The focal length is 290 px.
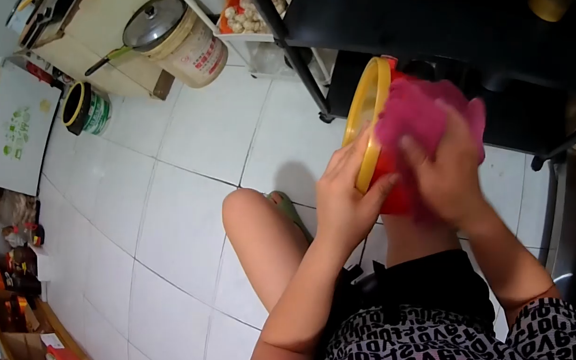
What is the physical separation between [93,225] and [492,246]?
1794 mm

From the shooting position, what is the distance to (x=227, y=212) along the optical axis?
56.4 cm

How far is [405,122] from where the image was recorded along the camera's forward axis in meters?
0.251

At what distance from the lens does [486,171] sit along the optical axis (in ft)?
2.600

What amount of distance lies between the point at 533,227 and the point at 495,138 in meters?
0.347

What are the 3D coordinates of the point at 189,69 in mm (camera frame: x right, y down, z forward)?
(-433, -440, 1106)

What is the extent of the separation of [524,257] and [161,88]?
145.8 cm

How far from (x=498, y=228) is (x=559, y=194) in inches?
26.38

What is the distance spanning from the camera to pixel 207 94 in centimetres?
124.3

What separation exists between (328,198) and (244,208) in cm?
27.5

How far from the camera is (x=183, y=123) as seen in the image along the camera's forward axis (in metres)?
1.256

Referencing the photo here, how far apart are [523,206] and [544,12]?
64.3cm

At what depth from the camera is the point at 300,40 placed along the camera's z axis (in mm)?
565

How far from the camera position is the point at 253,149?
3.601 ft

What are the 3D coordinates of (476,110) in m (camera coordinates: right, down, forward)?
(0.234, -0.083, 0.298)

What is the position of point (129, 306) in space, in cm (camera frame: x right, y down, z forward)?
(-81.5, 64.4, 119.2)

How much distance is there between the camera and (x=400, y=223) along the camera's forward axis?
0.448 meters

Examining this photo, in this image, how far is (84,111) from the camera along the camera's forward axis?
4.117 feet
